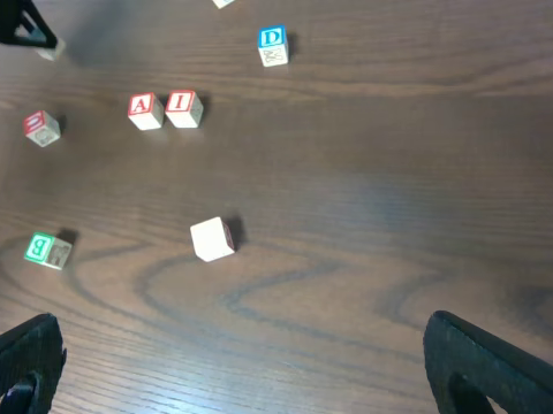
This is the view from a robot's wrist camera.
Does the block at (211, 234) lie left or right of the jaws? left
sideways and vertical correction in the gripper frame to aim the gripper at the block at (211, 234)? left 0.026 meters, down 0.098 meters
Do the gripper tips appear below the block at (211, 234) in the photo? yes
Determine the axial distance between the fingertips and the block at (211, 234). 0.234 meters
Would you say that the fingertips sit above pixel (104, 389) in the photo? yes
